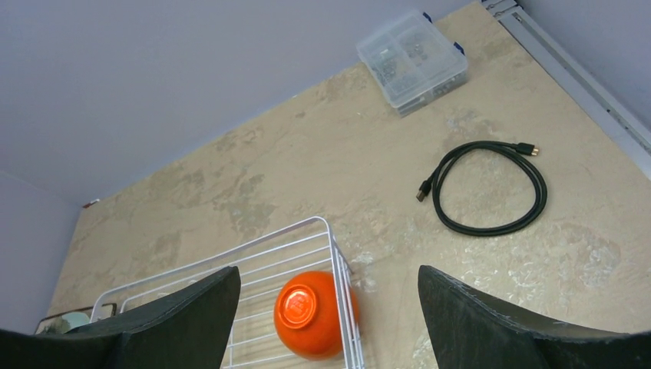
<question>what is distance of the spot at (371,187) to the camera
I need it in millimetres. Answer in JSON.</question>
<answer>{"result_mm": 530}</answer>
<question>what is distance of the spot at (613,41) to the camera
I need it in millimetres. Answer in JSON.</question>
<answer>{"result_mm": 437}</answer>
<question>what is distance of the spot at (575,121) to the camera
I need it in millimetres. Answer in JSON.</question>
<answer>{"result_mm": 438}</answer>
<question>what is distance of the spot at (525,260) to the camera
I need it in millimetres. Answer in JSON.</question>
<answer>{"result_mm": 385}</answer>
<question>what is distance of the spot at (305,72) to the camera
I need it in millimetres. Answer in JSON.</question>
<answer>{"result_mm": 707}</answer>
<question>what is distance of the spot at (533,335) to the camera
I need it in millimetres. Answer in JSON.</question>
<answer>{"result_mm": 64}</answer>
